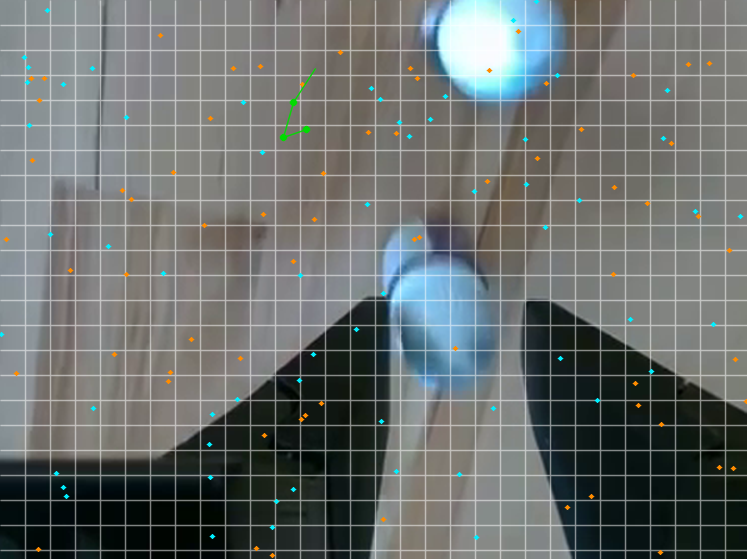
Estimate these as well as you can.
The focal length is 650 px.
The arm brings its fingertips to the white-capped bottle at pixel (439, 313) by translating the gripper 0.005 m to the left, 0.003 m up and 0.001 m forward.
